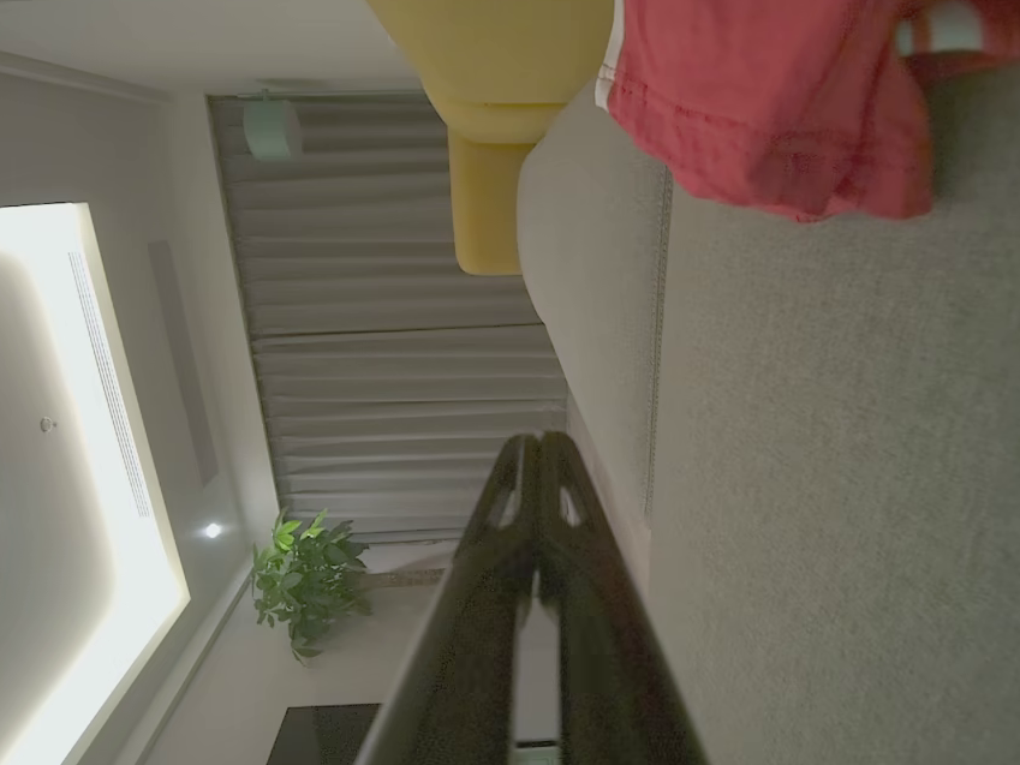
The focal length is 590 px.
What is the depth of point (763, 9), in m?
0.153
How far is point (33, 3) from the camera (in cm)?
156.4
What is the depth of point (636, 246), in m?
0.598
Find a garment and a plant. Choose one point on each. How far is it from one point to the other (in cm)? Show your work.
Garment: pixel (758, 84), depth ≈ 14.5 cm
Plant: pixel (310, 568), depth ≈ 355.9 cm
Gap across the image ≈ 174.8 cm
Depth gap = 355.9 − 14.5 = 341.4 cm
Distance = √(gap across the image² + depth gap²) = √(174.8² + 341.4²) = 383.5 cm
